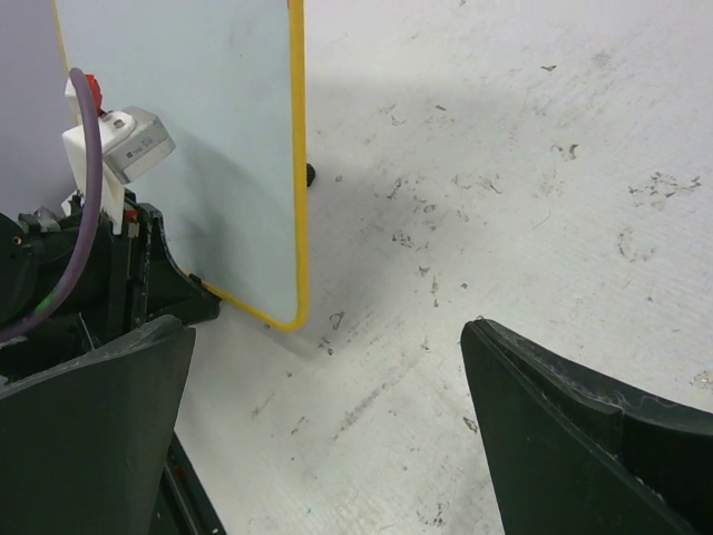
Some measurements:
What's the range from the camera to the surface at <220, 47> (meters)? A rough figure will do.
0.28 m
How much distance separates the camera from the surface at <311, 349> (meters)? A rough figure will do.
0.35 m
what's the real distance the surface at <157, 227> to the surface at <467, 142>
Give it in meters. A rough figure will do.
0.25 m
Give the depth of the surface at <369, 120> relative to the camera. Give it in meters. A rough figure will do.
0.47 m
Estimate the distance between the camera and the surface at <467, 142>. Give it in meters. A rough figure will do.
0.40 m
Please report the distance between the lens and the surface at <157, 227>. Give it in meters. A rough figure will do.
0.31 m
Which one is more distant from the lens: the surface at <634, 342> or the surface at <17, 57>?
the surface at <17, 57>
